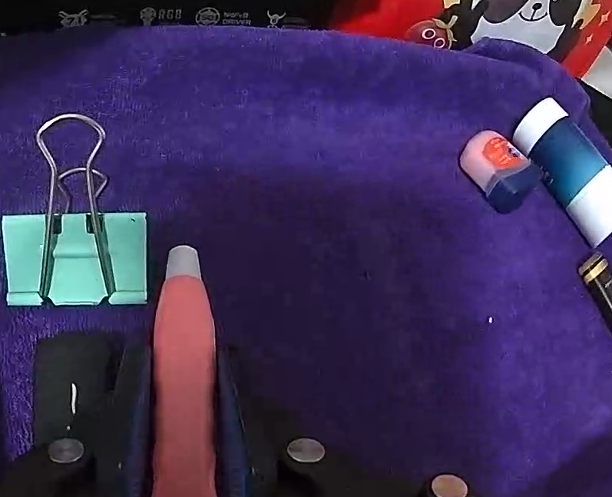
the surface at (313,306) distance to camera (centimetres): 15.1
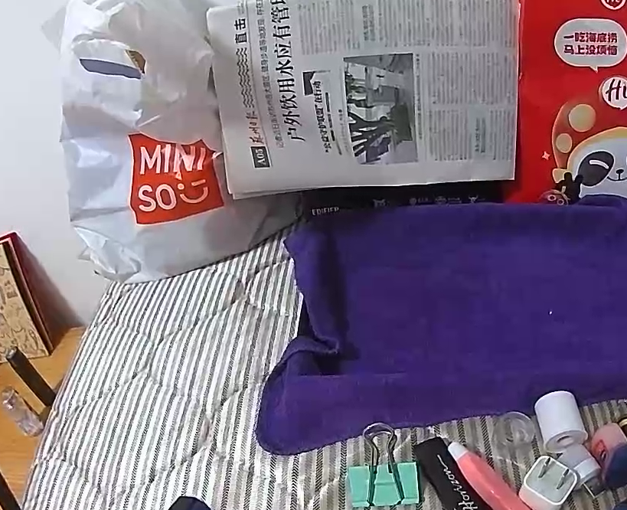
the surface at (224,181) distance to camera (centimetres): 40.9
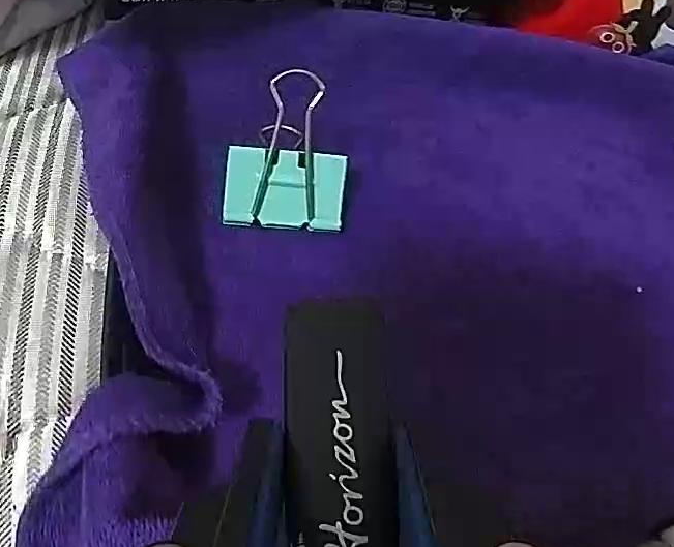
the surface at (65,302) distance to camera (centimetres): 19.7
